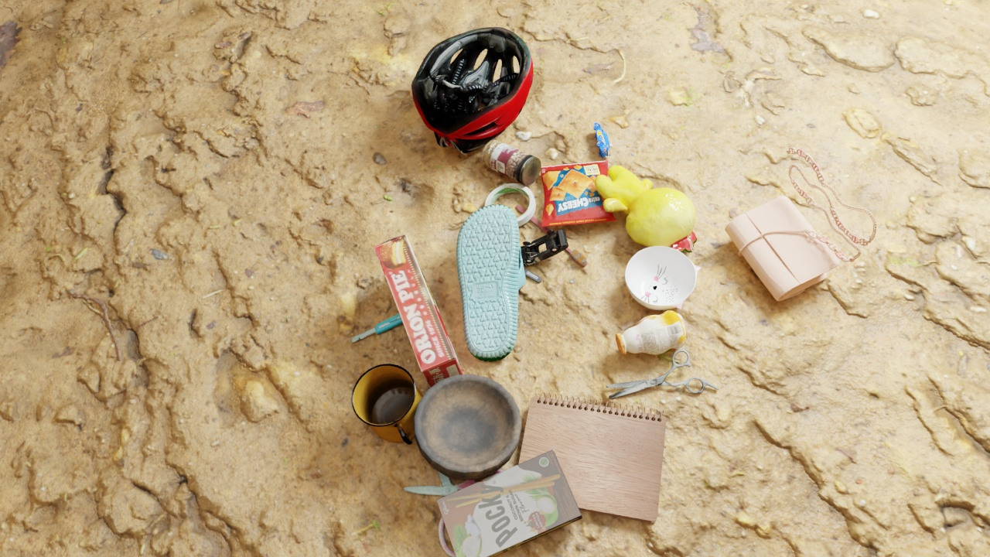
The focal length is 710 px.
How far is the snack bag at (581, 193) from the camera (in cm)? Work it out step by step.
Edges: (541, 217), (614, 217)
Physical span ≈ 13.4 cm
Span in pixels = 614 - 541 = 73 px
Depth = focal length * physical span / span in pixels = 710 * 13.4 / 73 = 130.3 cm
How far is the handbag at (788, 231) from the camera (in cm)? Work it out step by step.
Edges: (860, 207), (774, 299)
Physical span ≈ 20.1 cm
Span in pixels = sqrt((860 - 774)^2 + (299 - 207)^2) = 126 px
Depth = focal length * physical span / span in pixels = 710 * 20.1 / 126 = 113.3 cm
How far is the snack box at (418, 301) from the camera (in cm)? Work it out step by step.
Edges: (390, 239), (444, 377)
Physical span ≈ 24.5 cm
Span in pixels = sqrt((444 - 390)^2 + (377 - 239)^2) = 148 px
Depth = focal length * physical span / span in pixels = 710 * 24.5 / 148 = 117.5 cm
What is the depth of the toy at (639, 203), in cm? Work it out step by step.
Edges: (594, 182), (694, 225)
Physical span ≈ 19.0 cm
Span in pixels = sqrt((694 - 594)^2 + (225 - 182)^2) = 109 px
Depth = focal length * physical span / span in pixels = 710 * 19.0 / 109 = 123.8 cm
